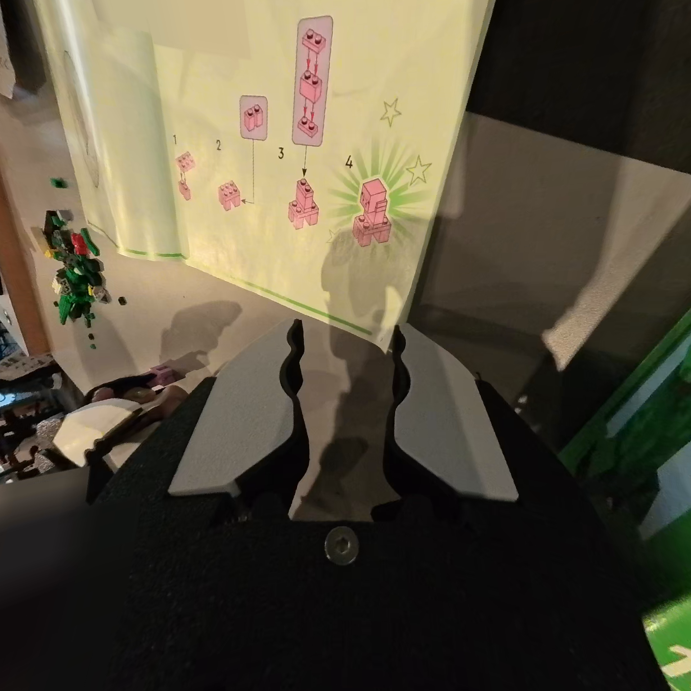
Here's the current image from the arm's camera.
1. I want to know how far pixel (288,382) is from the camera.
[A] 16.2 cm
[B] 9.4 cm
[B]
2. Checking: how far is pixel (45,47) from my camera right now?
[A] 25.4 cm
[B] 50.9 cm
[A]
3. closer one? pixel (578,290) / pixel (75,84)
[A] pixel (75,84)
[B] pixel (578,290)
[B]
